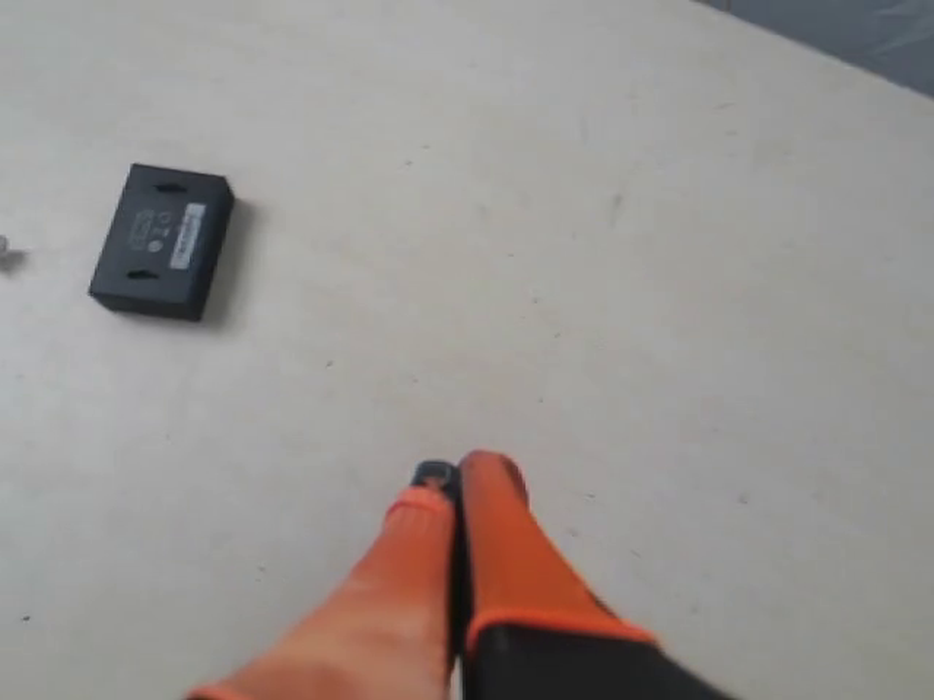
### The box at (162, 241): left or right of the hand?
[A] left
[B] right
A

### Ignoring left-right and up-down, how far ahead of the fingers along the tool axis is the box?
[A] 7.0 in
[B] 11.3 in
B

